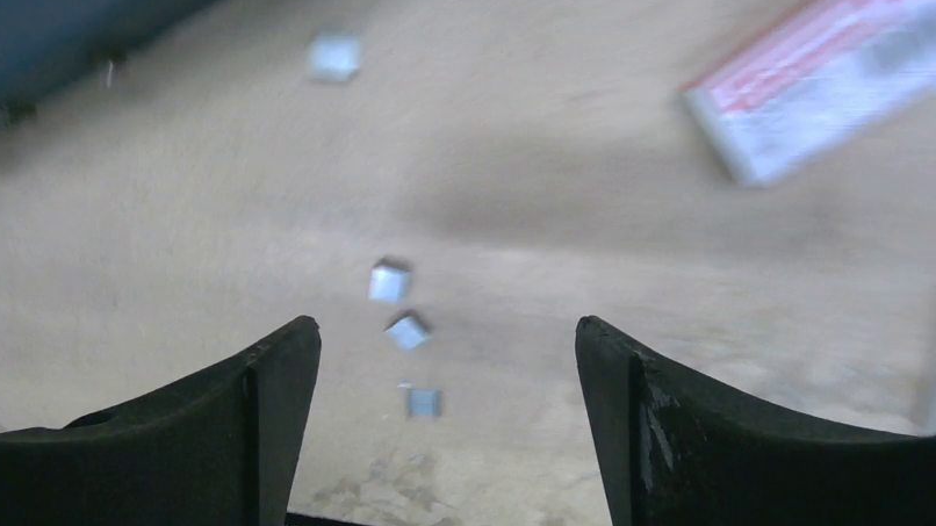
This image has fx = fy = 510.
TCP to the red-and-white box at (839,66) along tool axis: 52 mm
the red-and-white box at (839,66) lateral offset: right 111 mm
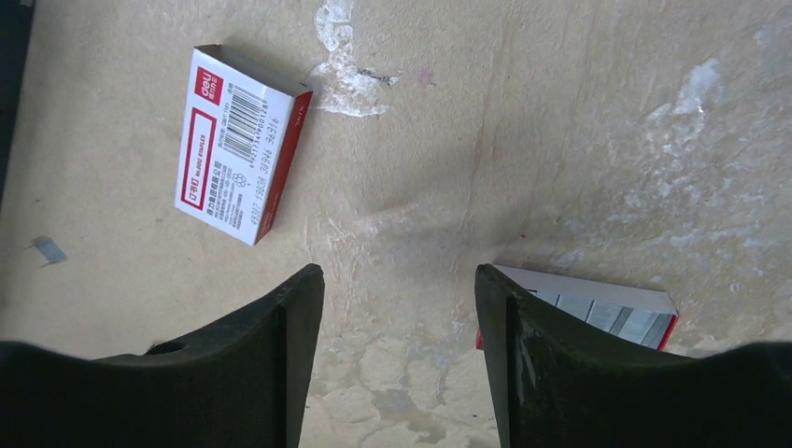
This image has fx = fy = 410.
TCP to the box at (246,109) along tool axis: 37 mm
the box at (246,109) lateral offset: left 52 mm
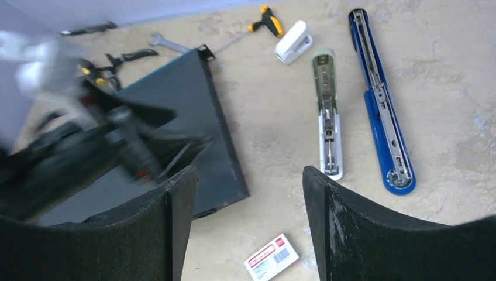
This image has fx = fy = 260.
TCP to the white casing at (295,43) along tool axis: 303 mm
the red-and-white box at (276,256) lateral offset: right 33 mm
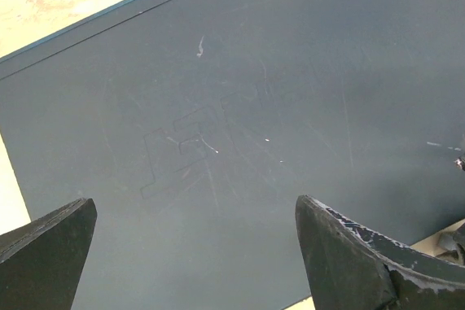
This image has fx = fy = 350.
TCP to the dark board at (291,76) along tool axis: 156 mm
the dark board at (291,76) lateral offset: right 72 mm
